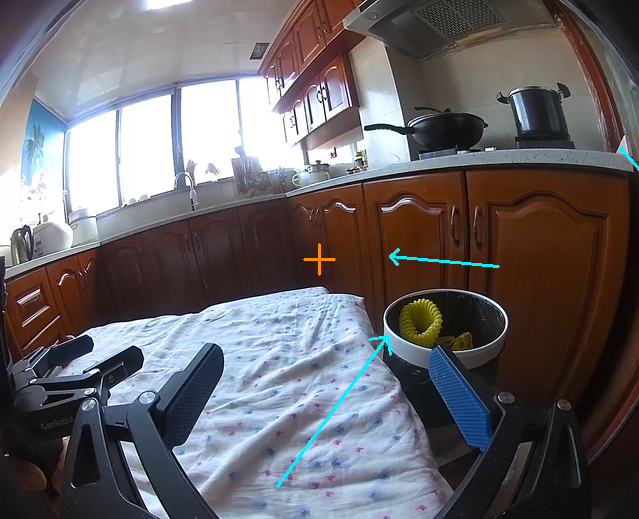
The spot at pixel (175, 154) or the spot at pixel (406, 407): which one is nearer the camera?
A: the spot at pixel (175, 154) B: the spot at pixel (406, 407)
B
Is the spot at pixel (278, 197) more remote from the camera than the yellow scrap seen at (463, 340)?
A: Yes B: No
A
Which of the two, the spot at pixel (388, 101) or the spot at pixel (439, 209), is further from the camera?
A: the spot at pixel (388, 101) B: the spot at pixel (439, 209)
A
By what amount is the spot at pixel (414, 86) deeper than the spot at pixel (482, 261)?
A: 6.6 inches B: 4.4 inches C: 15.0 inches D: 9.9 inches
C
